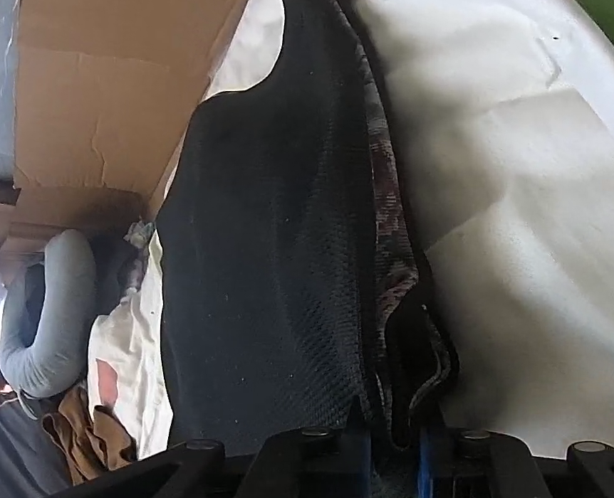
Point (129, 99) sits 0.565 m from the camera.
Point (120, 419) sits 0.636 m from the camera.
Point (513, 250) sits 0.135 m from the camera.
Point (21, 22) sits 0.421 m from the camera.
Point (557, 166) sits 0.128 m from the camera.
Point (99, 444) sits 0.679 m from the camera.
